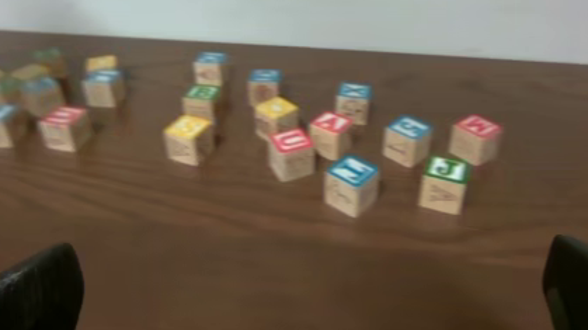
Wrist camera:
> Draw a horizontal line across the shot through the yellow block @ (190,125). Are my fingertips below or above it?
below
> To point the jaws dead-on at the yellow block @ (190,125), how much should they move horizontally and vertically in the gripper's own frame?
0.103 meters left and 0.101 meters down
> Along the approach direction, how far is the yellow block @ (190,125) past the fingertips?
approximately 0.288 meters
